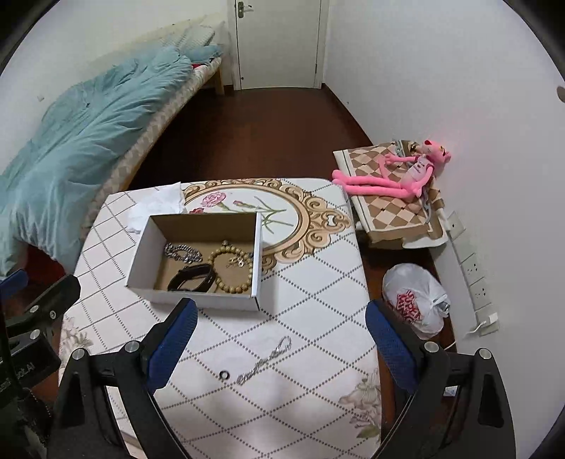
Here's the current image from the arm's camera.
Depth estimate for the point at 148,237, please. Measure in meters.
0.288 meters
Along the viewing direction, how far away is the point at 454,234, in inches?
23.6 inches
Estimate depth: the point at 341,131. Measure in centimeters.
139.2 centimeters
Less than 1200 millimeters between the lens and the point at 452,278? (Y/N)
Y
